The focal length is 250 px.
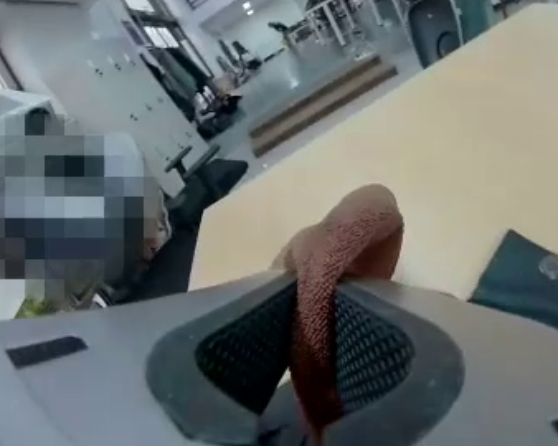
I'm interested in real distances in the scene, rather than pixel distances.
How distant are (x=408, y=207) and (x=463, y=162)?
84 millimetres

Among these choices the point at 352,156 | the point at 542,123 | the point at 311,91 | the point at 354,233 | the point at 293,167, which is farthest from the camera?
the point at 311,91

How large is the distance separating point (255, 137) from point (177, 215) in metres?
1.607

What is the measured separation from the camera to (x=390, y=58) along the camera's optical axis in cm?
215.0

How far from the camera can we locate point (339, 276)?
4.05 inches

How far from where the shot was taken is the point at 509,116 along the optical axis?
20.8cm

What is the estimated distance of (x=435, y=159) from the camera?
0.256 metres

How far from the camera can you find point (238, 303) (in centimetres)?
8.6

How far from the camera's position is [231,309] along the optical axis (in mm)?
82

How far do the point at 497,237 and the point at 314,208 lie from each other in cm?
22.2

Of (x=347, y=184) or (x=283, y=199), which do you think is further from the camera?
(x=283, y=199)

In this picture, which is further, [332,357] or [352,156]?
[352,156]

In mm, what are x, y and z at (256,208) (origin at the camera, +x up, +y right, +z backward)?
(23, -38, -427)

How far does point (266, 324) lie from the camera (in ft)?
0.307

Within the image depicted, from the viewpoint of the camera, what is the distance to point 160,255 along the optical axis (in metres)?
1.331

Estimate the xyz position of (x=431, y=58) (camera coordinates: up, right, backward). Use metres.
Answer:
(0.777, 0.751, -0.893)

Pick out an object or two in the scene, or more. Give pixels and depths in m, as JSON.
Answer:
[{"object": "cloth", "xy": [344, 233], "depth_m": 0.103}]

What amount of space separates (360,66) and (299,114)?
0.892m
